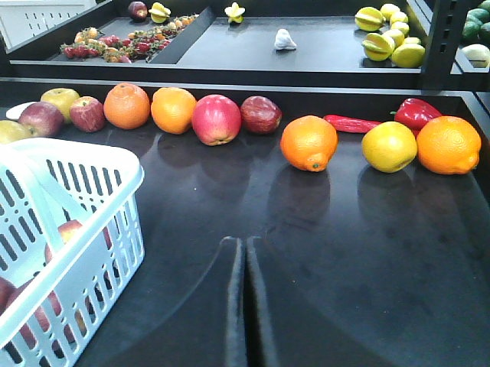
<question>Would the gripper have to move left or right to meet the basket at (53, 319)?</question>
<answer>Left.</answer>
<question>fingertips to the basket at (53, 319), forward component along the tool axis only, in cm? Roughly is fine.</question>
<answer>17 cm.</answer>
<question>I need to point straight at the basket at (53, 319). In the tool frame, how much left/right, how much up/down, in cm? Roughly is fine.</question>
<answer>Left by 17 cm, down by 17 cm.</answer>
